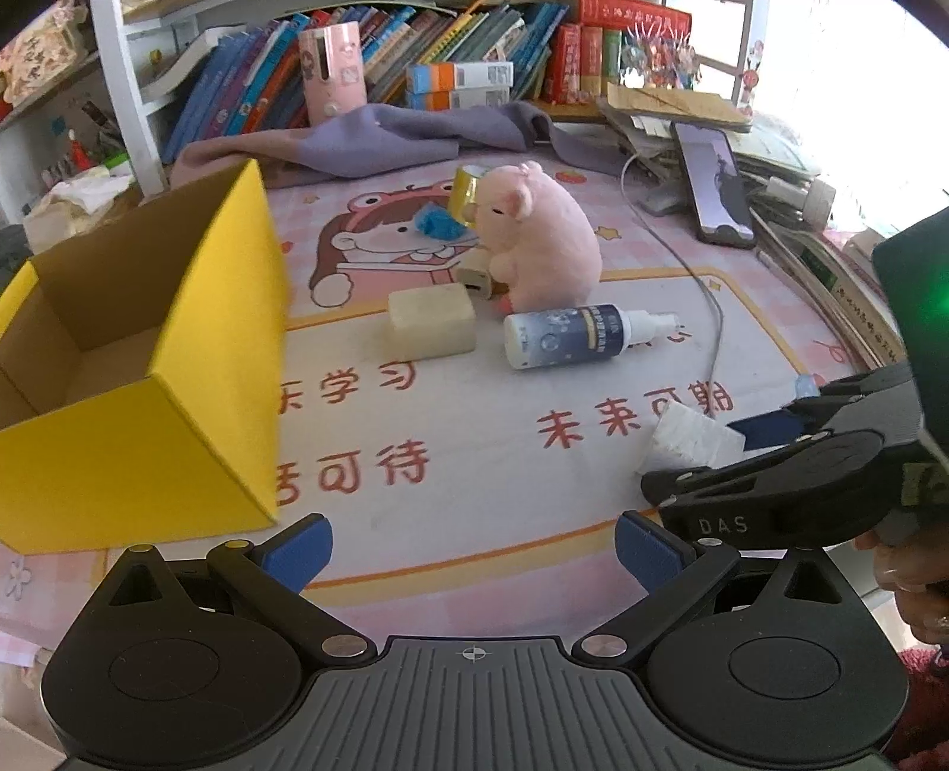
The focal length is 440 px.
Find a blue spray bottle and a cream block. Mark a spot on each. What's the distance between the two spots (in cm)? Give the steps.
Blue spray bottle: at (569, 334), depth ≈ 25.1 cm
Cream block: at (432, 320), depth ≈ 26.3 cm
Gap in the image plane ≈ 8.1 cm
Depth gap = 26.3 - 25.1 = 1.2 cm
Distance = sqrt(gap in the image plane^2 + depth gap^2) = sqrt(8.1^2 + 1.2^2) = 8.2 cm
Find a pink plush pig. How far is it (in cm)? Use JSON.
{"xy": [534, 232], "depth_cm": 24.8}
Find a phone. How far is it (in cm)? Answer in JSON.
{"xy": [718, 184], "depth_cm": 37.8}
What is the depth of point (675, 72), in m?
0.496
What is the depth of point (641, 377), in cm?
26.9
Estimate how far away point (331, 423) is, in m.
0.248
